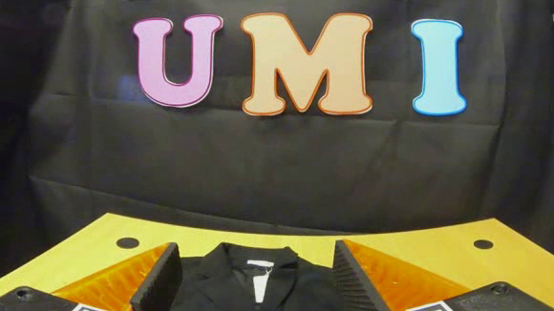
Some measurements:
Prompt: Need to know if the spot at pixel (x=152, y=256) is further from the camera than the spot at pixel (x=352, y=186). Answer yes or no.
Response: no

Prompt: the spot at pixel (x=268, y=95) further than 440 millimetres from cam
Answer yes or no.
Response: yes

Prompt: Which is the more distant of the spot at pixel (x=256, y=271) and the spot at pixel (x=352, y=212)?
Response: the spot at pixel (x=352, y=212)

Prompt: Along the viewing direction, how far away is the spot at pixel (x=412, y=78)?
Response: 701 millimetres

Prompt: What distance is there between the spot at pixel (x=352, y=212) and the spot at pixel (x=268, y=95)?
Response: 426 millimetres

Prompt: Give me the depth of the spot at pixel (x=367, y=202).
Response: 798 millimetres

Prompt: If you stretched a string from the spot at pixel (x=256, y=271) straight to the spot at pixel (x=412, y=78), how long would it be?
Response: 623 millimetres

